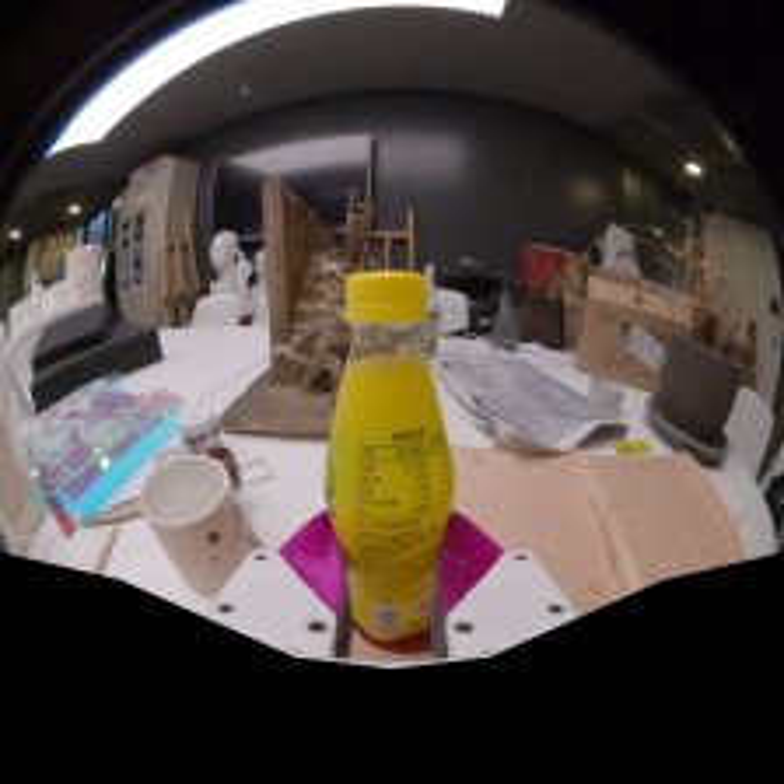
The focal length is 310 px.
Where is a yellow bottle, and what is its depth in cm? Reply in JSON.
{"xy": [390, 470], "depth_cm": 10.1}
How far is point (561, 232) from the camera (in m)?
1.981
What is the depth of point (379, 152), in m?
1.912
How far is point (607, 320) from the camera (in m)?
0.648
